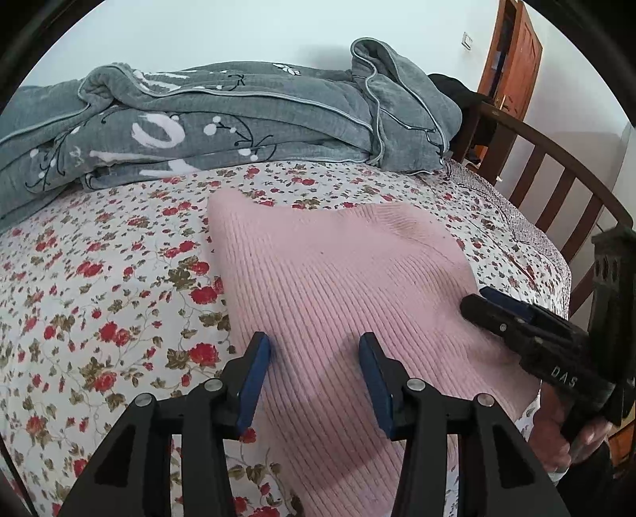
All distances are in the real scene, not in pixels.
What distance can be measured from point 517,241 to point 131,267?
0.67 metres

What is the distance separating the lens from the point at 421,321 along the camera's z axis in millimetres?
144

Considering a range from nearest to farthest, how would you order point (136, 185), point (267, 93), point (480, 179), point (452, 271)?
point (452, 271) < point (136, 185) < point (267, 93) < point (480, 179)

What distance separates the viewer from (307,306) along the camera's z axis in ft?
0.47

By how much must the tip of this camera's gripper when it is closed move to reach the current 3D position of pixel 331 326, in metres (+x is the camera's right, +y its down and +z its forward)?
(0.010, -0.007, 0.004)

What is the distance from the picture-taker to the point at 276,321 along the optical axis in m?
0.14

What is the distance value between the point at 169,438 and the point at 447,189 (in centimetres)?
69.1

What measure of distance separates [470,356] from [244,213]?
0.21 meters

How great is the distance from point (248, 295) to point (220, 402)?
3.32 inches

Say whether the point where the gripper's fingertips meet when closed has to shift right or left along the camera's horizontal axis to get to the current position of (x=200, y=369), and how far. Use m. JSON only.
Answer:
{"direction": "left", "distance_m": 0.076}

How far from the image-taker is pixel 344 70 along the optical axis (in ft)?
1.96

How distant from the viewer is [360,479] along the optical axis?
3.33 inches

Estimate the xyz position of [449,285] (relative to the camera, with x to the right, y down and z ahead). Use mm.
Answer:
(105, 7, 169)

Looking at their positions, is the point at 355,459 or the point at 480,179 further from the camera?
the point at 480,179

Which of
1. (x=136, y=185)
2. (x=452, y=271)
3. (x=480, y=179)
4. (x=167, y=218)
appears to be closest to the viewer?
(x=452, y=271)

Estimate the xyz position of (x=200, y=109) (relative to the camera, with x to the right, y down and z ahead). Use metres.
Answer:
(-0.191, -0.283, 0.311)

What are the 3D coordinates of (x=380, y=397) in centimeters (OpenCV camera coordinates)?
(2.4, 4.4, 7.9)

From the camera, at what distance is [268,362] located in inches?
4.43

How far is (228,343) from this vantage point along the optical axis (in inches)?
6.52

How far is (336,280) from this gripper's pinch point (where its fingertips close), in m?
0.04

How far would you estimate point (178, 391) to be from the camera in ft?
0.42

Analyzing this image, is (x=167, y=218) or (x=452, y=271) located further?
(x=167, y=218)

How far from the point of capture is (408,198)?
43.0 cm

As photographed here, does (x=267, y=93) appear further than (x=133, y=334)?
Yes

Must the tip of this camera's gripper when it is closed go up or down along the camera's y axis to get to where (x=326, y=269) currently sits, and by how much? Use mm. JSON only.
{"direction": "up", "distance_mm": 40}

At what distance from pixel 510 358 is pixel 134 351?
0.28 metres

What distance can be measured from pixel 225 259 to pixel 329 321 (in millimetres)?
89
